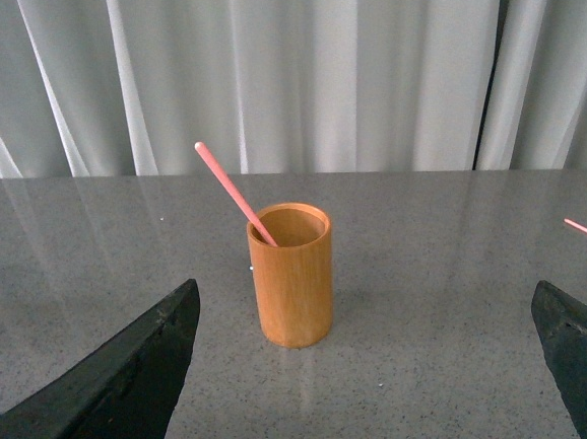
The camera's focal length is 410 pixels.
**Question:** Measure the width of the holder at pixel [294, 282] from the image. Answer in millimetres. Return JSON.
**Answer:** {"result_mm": 74}

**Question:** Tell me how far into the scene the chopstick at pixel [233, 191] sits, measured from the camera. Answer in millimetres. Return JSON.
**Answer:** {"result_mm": 356}

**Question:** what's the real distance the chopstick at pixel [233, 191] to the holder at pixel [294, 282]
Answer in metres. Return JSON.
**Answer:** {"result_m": 0.097}

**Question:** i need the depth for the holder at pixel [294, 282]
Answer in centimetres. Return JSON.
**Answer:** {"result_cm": 36.1}

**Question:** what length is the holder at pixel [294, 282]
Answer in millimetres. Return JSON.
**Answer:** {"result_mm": 145}

